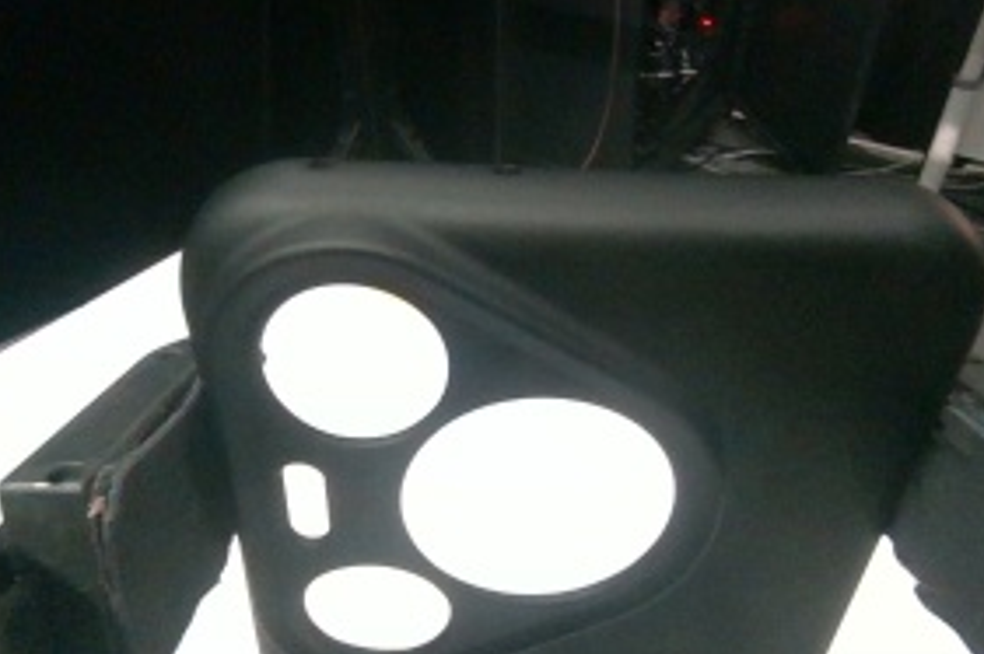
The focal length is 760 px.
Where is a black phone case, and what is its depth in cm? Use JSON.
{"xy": [747, 309], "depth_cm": 7.2}
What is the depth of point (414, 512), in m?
0.083
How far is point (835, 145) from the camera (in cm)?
154.9
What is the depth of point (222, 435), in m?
0.082
